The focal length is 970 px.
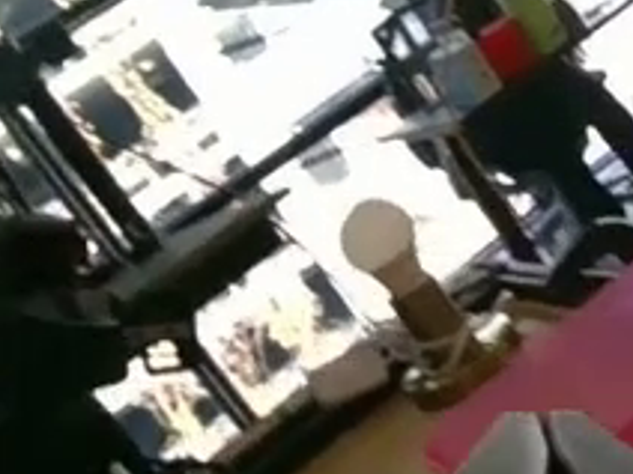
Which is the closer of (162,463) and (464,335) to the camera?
(464,335)

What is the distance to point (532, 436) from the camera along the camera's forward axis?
92 millimetres

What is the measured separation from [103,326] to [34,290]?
0.082 metres

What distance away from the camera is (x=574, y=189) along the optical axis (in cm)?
316.1

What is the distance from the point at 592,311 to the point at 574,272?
0.652 feet

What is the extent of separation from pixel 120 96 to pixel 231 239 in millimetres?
2617

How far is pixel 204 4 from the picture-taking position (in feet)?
12.387

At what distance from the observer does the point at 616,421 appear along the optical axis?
499 mm

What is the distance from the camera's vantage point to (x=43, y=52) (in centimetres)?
151.0

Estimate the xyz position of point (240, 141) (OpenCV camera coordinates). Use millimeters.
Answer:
(-267, -358, 3772)

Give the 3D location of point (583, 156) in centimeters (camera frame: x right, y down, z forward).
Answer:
(87.6, -26.3, 307.4)

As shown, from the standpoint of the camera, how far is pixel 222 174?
3790 mm

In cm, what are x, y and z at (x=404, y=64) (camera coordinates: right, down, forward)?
(33.3, -62.5, 352.5)

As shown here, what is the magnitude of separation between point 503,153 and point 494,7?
43.0cm

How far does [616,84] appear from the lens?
384.6 centimetres

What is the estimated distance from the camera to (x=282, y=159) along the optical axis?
3793 mm

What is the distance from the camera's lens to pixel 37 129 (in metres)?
1.597

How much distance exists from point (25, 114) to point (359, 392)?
990mm

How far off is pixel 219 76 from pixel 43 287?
10.512 ft

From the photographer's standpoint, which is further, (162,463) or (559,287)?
(162,463)
